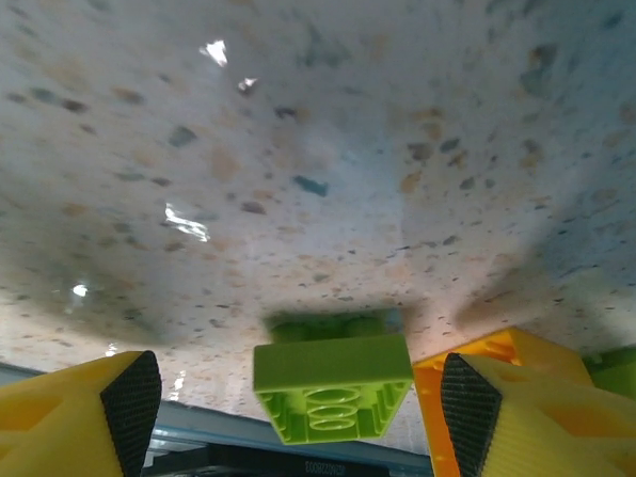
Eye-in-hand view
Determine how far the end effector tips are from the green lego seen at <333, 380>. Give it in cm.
1.7 cm.
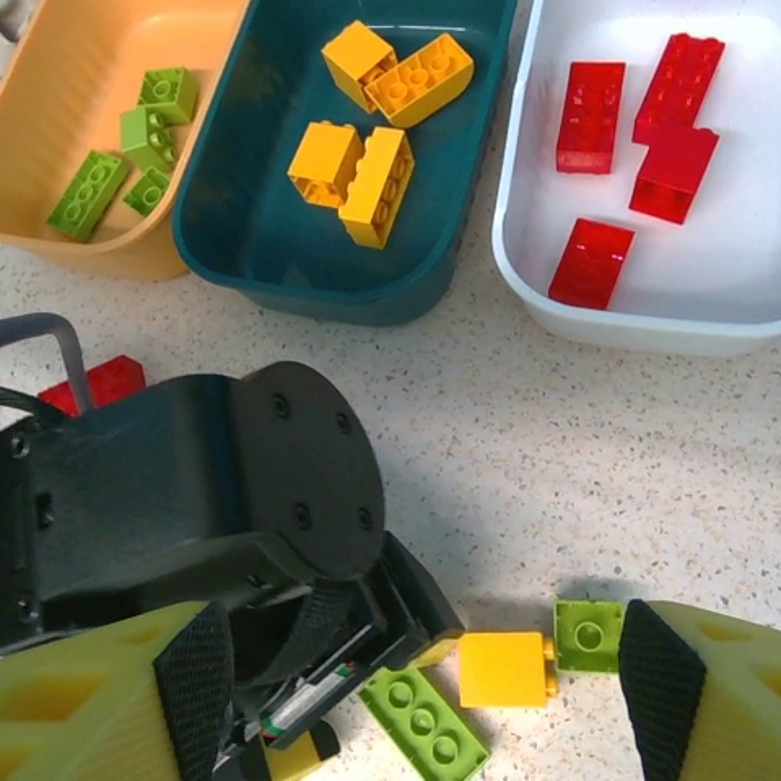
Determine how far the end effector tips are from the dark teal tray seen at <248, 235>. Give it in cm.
36.1 cm.
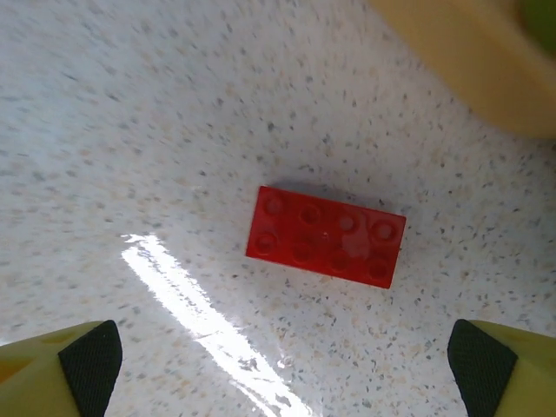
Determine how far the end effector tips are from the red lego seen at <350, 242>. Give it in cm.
6.2 cm.
